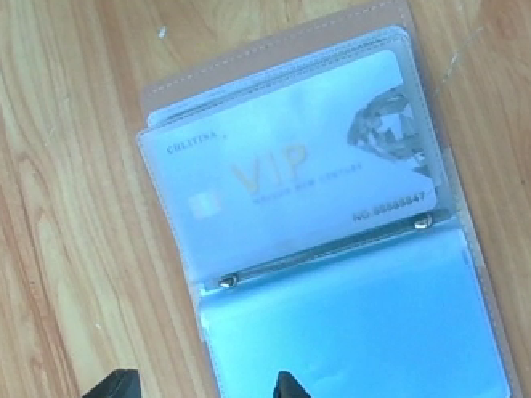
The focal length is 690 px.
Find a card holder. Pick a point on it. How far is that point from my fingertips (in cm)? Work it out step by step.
Where the fingertips would meet: at (200, 387), depth ≈ 14.9 cm
Card holder: at (342, 342), depth ≈ 23.9 cm
Forward = object depth - fingertip depth = 23.9 - 14.9 = 9.0 cm
Right of the fingertips ≈ 4.5 cm
Down from the fingertips ≈ -0.4 cm
Straight-line distance = √(forward² + right² + down²) = √(9.0² + 4.5² + (-0.4)²) = 10.1 cm
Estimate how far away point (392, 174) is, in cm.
22.8
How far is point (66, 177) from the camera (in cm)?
28.0
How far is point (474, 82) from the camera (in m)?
0.237
